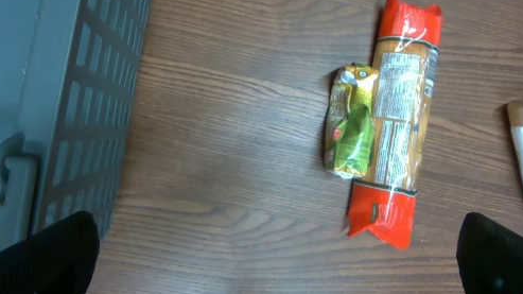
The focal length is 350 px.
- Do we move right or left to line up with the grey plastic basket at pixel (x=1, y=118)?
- Should be left.
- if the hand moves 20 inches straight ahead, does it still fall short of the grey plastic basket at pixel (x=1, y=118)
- no
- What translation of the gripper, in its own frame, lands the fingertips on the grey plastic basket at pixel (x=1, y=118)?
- You'd move 12.4 inches to the left, 4.4 inches down and 10.9 inches forward.
